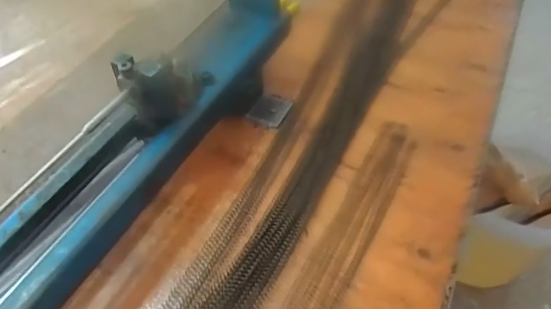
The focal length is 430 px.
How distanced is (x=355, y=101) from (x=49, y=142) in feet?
1.491

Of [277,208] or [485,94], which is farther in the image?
[485,94]

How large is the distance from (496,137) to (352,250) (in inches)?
54.78

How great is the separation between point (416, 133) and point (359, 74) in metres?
0.125

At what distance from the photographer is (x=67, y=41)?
0.678 metres

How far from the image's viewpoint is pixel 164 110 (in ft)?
1.382

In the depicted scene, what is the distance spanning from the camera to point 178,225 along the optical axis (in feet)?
1.513

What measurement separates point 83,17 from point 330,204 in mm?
538

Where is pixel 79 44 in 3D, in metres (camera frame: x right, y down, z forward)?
(-0.311, -0.175, 0.680)

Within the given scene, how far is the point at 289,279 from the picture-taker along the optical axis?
0.416 meters

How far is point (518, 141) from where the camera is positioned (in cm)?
155.6

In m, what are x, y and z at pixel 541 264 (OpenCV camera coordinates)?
(0.720, 0.298, 1.156)

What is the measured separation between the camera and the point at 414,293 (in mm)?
409

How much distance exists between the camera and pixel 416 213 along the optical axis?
46.3 centimetres

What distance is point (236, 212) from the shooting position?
1.545 ft

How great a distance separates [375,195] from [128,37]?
0.491m

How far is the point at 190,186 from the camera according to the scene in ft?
1.625

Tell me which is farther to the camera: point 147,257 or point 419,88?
point 419,88

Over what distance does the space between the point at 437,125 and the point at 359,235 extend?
18.7cm

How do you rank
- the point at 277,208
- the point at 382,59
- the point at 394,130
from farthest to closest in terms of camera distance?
the point at 382,59, the point at 394,130, the point at 277,208

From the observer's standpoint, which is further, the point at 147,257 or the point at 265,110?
the point at 265,110

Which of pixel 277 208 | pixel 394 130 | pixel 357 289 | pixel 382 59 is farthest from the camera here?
pixel 382 59

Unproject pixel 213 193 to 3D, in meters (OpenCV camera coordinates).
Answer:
(-0.071, 0.045, 0.487)
